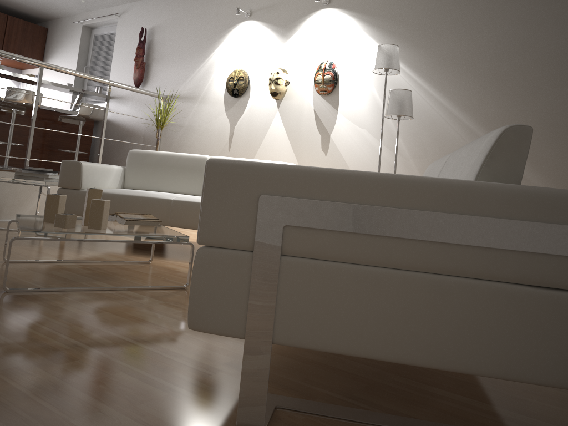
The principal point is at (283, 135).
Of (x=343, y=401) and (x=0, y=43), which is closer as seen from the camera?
(x=343, y=401)

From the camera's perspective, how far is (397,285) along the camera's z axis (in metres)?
1.02

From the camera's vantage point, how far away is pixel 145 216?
2708mm

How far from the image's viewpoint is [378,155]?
418 cm

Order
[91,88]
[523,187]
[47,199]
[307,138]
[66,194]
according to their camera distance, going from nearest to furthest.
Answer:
[523,187] → [47,199] → [66,194] → [307,138] → [91,88]

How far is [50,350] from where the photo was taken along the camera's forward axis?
54.6 inches

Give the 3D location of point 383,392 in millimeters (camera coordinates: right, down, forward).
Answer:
(268, 698, 1316)

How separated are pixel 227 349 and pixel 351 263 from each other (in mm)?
707

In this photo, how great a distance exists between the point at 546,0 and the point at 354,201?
10.8 ft

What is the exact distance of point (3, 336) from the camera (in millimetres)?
1462

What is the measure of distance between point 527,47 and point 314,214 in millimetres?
3201

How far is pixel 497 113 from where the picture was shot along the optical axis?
3674 mm

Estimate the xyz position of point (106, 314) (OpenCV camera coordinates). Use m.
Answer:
(-0.66, 0.66, 1.79)

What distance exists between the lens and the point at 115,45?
21.7ft

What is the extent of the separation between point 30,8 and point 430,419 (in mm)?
7684

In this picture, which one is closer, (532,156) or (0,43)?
(532,156)

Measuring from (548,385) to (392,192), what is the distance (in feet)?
1.56

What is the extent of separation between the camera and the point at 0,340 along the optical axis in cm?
143

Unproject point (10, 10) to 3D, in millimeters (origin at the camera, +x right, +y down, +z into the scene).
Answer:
(-4147, -1894, 7358)

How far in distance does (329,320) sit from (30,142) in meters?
4.28

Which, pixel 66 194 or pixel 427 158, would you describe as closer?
pixel 66 194

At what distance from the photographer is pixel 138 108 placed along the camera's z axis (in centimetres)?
612

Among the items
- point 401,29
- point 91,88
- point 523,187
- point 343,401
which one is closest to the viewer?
point 523,187
